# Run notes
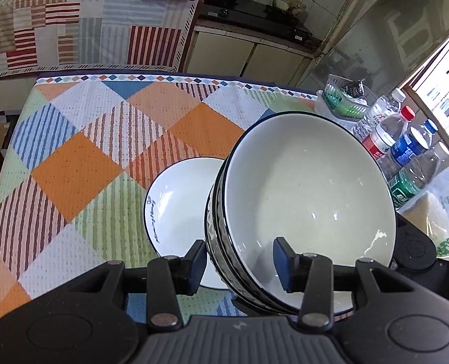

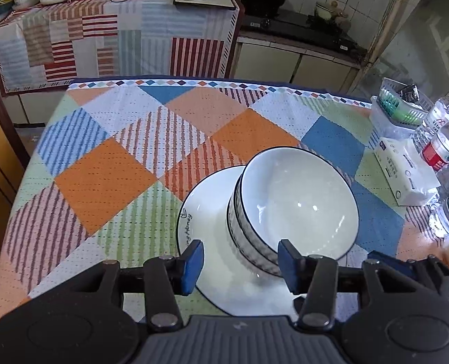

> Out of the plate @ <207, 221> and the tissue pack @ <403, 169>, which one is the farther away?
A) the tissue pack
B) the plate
A)
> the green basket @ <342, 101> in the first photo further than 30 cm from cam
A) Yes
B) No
A)
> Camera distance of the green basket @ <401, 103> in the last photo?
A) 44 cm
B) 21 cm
A)
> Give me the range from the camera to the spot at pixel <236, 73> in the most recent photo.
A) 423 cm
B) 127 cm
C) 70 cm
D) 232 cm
B)
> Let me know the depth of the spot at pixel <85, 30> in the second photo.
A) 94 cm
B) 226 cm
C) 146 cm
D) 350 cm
A)
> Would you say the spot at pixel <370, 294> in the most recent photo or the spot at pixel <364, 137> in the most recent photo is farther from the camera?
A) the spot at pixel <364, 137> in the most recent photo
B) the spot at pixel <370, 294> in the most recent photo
A)
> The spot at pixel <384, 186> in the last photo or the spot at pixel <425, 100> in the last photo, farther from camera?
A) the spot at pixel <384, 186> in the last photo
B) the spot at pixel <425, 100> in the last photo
B)
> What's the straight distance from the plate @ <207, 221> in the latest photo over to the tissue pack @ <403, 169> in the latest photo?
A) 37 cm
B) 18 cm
A)
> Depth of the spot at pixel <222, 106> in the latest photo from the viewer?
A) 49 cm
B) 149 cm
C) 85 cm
A)
